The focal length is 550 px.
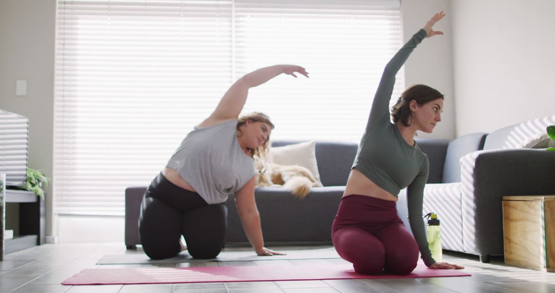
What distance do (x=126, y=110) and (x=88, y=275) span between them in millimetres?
2732

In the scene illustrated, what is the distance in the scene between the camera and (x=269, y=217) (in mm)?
3881

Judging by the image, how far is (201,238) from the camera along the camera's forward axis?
2.87m

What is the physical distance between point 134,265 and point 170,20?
2.84m

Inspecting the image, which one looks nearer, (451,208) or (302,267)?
(302,267)

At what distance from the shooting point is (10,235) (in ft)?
11.3

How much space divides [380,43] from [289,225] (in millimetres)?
2100

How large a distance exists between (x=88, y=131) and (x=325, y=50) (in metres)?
2.22

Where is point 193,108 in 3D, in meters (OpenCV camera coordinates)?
(-0.74, -0.33, 4.84)

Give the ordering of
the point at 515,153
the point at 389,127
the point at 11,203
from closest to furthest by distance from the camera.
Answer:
1. the point at 389,127
2. the point at 515,153
3. the point at 11,203

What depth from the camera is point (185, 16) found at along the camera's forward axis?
16.1 feet

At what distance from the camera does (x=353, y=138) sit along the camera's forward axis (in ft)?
16.3

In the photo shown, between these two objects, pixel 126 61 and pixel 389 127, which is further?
pixel 126 61

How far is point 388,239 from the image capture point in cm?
221

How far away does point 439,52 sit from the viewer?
4992mm

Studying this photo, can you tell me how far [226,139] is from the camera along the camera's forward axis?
279 centimetres

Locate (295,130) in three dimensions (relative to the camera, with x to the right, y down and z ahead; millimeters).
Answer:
(164, -141, 4938)

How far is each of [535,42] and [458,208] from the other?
1.47m

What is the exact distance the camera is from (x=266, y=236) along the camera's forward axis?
3.90 meters

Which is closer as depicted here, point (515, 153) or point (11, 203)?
point (515, 153)

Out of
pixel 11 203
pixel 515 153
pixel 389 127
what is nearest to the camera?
pixel 389 127

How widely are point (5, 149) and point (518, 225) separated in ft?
10.5

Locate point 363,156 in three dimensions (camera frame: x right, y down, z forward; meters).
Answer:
(0.36, 0.04, 2.29)
